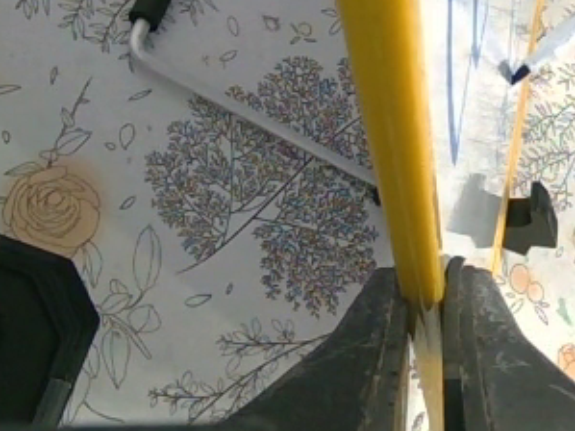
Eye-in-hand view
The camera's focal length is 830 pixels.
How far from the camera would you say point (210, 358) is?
10.7 in
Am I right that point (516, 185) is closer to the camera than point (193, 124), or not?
nope
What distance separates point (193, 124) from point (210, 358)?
3.1 in
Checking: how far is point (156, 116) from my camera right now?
11.1 in
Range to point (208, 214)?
11.1 in
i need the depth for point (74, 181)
10.5 in
